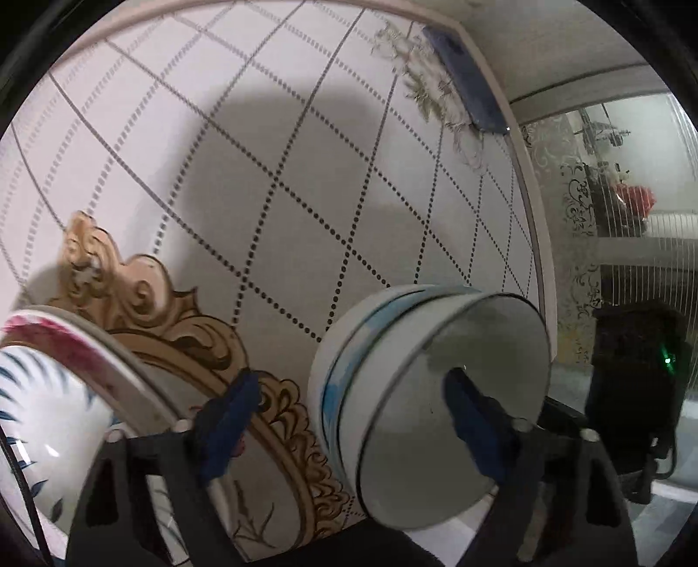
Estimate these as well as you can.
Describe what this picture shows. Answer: A gripper's dark fingers are at a white bowl or cup with a blue band, above a table covered in a dotted diamond pattern, with patterned dishes on the left.
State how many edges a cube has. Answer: 12
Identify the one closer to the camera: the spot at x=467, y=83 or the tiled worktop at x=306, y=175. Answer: tiled worktop
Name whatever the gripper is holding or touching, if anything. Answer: a white bowl or cup with a blue band
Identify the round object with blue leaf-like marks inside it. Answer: a bowl or plate
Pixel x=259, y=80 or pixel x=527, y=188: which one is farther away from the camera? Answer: pixel x=527, y=188
